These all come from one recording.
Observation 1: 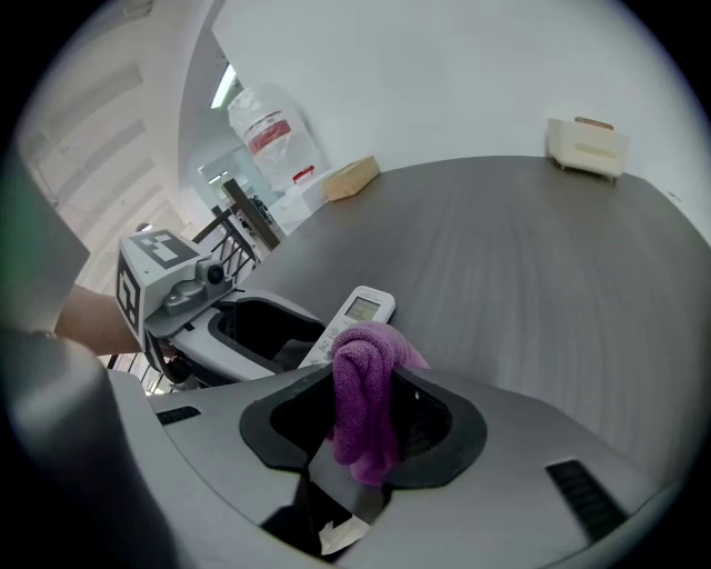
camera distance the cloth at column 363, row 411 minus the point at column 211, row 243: -1.92 metres
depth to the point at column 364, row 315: 0.16 metres
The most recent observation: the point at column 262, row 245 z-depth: 1.94 metres
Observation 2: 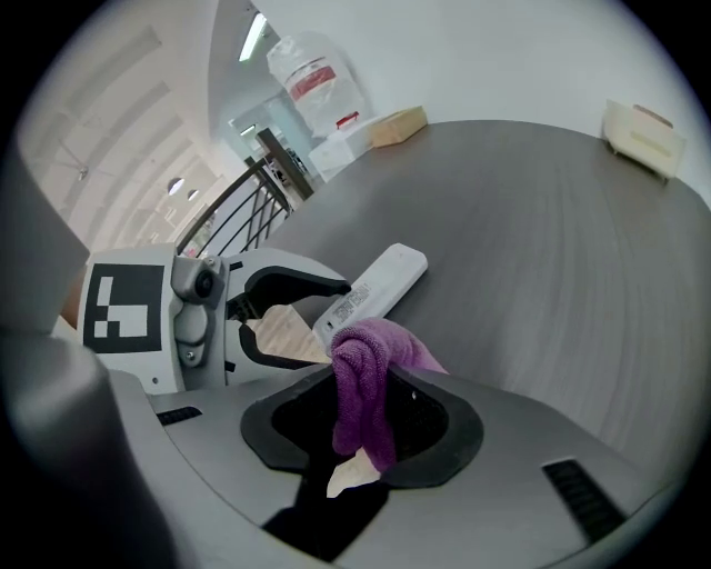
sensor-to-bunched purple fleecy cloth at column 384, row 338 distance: 0.10 metres
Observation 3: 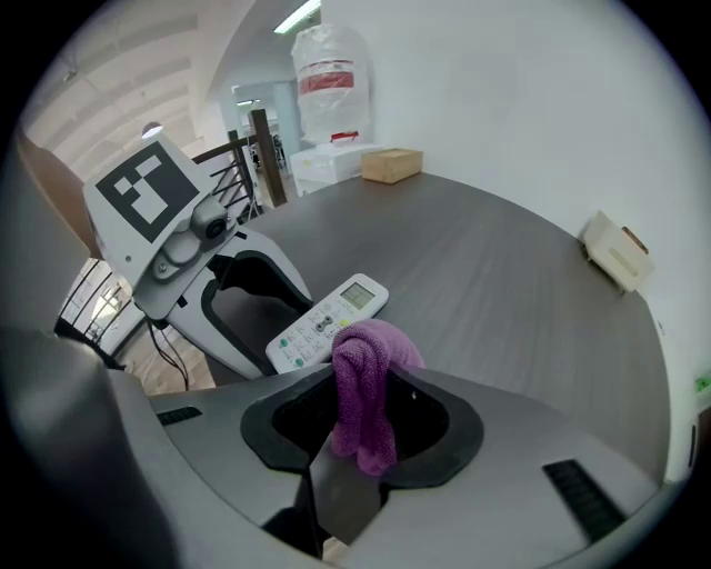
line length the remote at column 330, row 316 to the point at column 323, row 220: 0.23 metres
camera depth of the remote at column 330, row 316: 0.16 metres
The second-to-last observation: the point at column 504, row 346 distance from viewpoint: 0.10 metres
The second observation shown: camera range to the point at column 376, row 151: 0.49 metres
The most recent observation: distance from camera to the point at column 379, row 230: 0.29 metres
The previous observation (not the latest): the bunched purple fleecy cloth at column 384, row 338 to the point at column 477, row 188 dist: 0.25 metres
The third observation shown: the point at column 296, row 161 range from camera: 0.57 metres
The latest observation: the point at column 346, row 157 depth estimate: 0.48 metres
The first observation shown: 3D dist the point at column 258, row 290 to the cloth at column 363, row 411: 0.16 metres
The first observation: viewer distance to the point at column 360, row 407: 0.08 metres
